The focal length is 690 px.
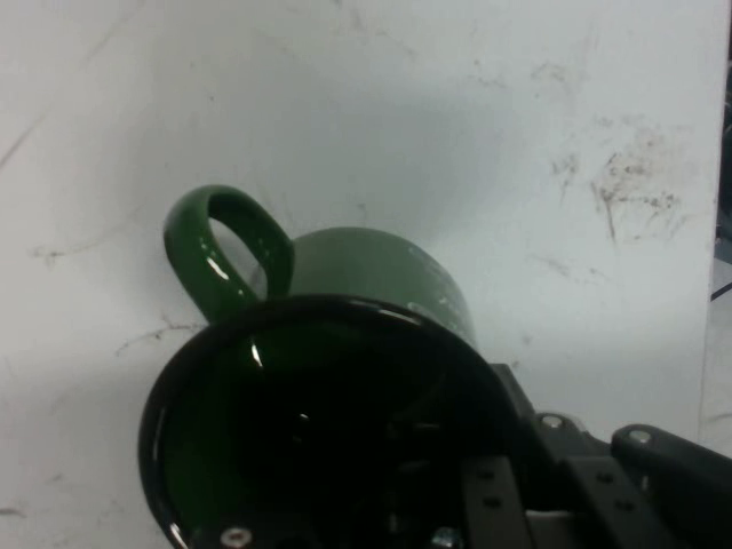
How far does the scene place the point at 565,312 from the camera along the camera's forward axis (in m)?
0.265

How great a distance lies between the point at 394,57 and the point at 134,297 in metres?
0.132

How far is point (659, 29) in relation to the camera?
236 mm

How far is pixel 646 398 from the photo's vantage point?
275 millimetres

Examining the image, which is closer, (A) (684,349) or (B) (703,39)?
(B) (703,39)

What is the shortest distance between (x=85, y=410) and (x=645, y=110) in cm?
24.0

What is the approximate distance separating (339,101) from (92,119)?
88 millimetres

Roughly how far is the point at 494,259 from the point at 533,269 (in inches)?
0.60

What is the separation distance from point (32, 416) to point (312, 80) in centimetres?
17.4

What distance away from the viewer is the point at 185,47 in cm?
24.0

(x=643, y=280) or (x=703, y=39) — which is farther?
(x=643, y=280)

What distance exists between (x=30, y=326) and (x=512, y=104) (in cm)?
19.9

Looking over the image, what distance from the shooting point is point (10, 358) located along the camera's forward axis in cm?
27.3

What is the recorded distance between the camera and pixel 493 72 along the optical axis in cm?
24.0

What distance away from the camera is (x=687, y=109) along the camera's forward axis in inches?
9.56

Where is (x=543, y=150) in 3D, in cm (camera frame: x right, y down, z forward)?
(6.3, -4.4, 24.8)

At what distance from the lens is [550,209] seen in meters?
0.253

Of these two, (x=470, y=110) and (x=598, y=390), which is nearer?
(x=470, y=110)

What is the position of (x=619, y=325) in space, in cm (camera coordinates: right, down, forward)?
(9.6, 2.0, 26.6)

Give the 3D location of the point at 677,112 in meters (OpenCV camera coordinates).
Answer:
(0.108, -0.056, 0.243)

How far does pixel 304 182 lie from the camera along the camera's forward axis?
25.2cm
